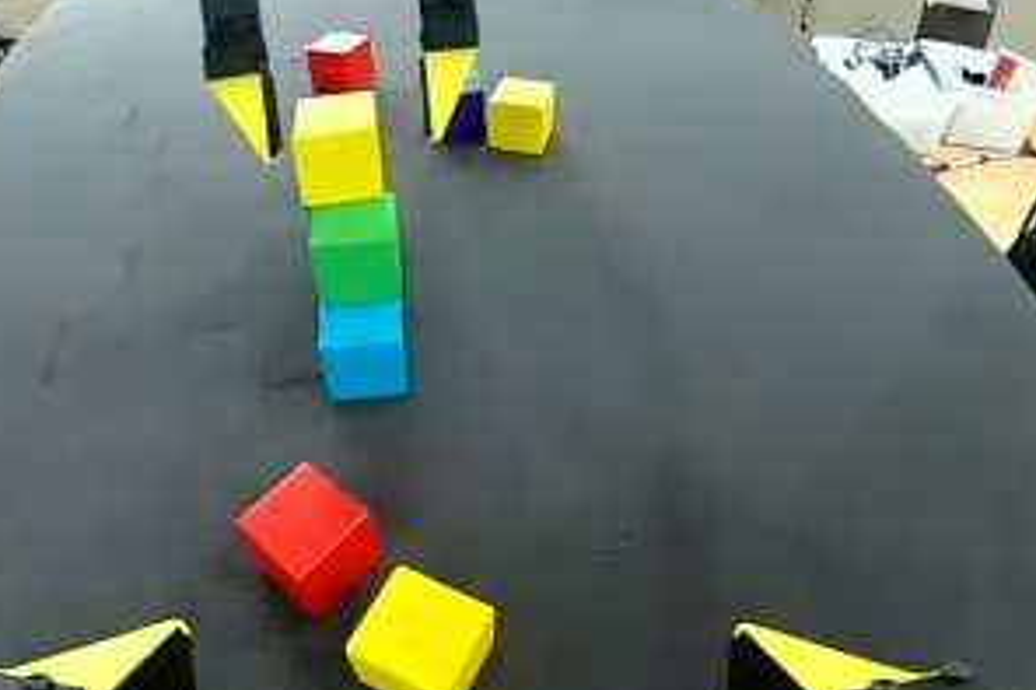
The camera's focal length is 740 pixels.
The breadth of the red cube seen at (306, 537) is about 4 cm.
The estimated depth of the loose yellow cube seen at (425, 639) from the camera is 19 cm.
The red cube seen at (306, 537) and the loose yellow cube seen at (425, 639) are 5 cm apart.
